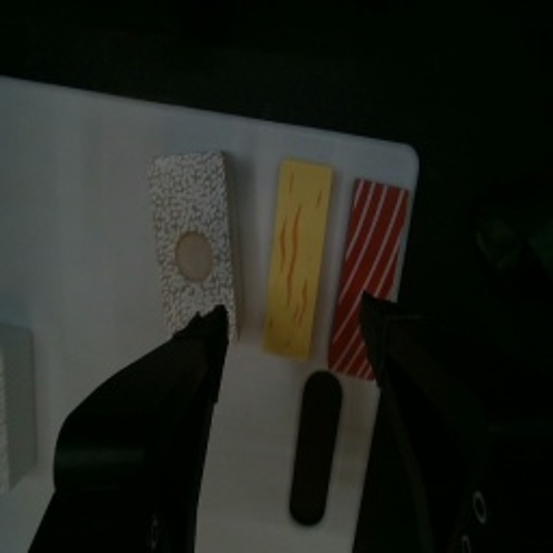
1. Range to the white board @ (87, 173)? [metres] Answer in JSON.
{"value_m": 0.177}
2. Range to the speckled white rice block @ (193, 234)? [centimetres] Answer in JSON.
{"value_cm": 15.7}
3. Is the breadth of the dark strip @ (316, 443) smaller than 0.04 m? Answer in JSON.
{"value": true}
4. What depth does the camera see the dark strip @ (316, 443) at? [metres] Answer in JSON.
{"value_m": 0.196}
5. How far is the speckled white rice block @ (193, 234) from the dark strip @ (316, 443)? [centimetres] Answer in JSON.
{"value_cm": 11.4}
